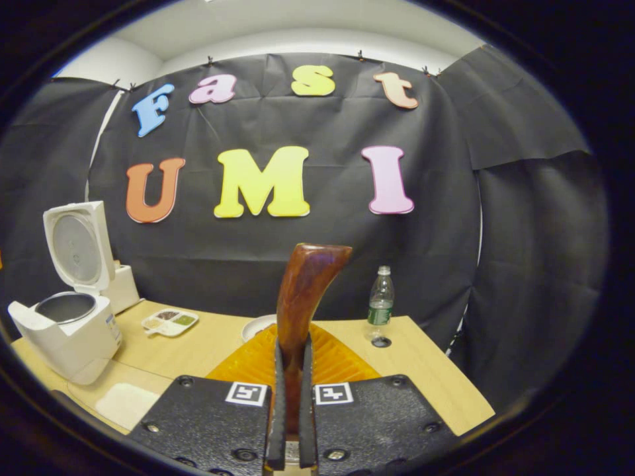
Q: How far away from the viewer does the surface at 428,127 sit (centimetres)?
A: 68.6 centimetres
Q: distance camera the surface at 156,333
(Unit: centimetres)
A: 40.4 centimetres
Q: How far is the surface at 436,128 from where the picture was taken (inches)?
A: 27.1 inches
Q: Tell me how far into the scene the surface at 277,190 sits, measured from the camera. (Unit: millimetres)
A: 720 millimetres
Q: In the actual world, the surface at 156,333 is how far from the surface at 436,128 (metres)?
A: 1.332 metres
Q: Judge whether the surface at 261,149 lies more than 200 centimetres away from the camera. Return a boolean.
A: false
